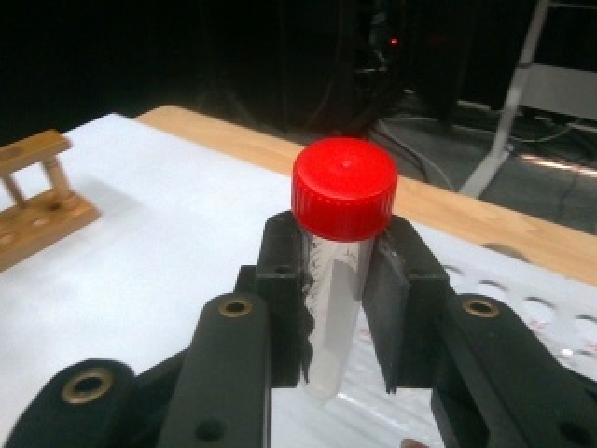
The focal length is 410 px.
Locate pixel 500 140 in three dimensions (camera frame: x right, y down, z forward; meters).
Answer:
(0.777, -0.319, 1.559)

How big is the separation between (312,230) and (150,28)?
5.047 feet

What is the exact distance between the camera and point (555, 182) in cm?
151.6

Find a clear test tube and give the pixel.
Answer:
[338, 308]

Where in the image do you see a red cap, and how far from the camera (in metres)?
(346,189), 0.065 metres

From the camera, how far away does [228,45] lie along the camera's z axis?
4.927ft

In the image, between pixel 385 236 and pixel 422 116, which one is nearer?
pixel 385 236

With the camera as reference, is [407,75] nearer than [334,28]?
No

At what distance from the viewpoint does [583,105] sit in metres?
1.39

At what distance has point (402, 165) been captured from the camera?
5.445 feet

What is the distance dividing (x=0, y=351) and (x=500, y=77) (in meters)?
2.13

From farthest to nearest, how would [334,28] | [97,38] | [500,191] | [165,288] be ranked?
[500,191]
[334,28]
[97,38]
[165,288]

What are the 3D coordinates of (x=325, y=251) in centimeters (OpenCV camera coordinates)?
(0.5, 0.5, 7.3)

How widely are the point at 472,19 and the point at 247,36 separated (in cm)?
77.8

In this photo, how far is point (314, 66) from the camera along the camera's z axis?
1.48m

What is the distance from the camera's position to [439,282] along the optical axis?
0.227 ft

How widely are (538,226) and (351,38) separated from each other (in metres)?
1.24

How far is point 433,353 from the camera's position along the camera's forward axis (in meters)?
0.07

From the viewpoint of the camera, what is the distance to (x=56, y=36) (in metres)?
1.11
